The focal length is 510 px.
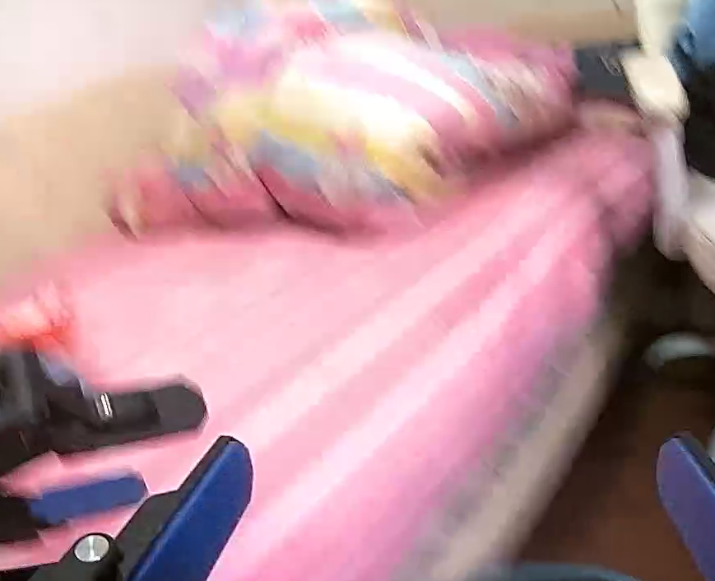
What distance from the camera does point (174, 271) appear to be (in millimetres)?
868

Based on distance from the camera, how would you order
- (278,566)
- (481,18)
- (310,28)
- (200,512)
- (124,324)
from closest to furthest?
(200,512), (278,566), (124,324), (310,28), (481,18)

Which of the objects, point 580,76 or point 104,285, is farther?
point 580,76

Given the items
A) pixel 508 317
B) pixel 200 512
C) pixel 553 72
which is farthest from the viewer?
pixel 553 72

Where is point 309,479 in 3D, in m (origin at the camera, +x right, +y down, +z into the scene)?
(-0.042, 0.149, 0.385)

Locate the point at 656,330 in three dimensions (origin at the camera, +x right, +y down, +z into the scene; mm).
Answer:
(783, 104, 1171)

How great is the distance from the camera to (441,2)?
68.87 inches

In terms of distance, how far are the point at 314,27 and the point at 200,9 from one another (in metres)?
1.60

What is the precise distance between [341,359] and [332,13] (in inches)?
27.87

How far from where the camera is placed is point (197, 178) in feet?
3.15

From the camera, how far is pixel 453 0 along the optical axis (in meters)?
1.71

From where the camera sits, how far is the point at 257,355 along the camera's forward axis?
49.6cm

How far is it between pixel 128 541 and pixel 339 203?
2.331 ft

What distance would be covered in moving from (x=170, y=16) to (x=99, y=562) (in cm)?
240.3

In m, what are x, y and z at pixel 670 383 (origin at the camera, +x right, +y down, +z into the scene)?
(0.691, 0.208, 0.962)

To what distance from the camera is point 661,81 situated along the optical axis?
0.55 meters

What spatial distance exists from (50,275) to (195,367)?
1.01 metres

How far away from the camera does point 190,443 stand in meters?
0.39

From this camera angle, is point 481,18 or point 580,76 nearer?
point 580,76

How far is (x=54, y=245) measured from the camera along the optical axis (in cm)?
172.7

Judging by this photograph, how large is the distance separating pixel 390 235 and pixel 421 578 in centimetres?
47.2

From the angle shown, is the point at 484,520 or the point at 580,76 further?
the point at 580,76

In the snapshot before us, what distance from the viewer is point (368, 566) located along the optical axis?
376 millimetres
